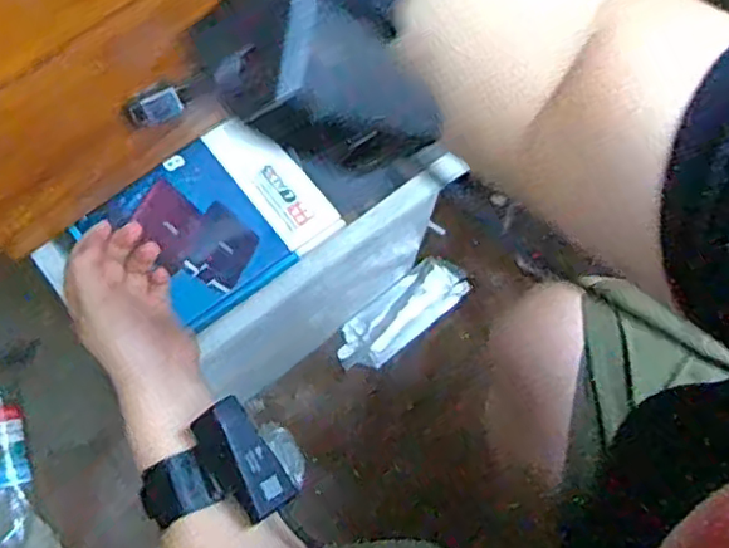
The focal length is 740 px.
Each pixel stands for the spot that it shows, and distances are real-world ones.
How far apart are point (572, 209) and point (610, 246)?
0.064 ft

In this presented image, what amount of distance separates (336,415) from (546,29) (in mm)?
686

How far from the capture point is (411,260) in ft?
2.932

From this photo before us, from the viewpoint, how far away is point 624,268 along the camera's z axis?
27.1cm

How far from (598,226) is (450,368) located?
645 millimetres

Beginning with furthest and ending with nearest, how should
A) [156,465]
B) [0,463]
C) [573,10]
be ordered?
[0,463], [156,465], [573,10]

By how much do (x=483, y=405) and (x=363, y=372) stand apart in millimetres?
151

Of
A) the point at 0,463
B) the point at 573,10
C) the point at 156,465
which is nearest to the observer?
the point at 573,10

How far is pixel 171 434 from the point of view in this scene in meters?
0.452

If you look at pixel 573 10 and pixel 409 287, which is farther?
pixel 409 287

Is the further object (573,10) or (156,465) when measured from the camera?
(156,465)

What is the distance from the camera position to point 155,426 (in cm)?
45.2

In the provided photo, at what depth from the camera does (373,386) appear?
34.81 inches

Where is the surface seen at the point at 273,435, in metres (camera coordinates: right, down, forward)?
(-0.102, 0.181, 0.825)

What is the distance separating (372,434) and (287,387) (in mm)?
116

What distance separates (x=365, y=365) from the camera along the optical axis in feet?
2.903

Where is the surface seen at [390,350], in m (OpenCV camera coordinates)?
(0.031, 0.092, 0.891)

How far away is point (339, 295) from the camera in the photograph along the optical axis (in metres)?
0.881

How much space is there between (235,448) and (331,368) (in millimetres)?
460

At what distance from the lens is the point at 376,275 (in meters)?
0.890

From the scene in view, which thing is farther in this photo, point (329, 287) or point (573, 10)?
point (329, 287)

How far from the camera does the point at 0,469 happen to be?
31.88 inches

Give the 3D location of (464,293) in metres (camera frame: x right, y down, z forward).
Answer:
(0.121, 0.024, 0.896)
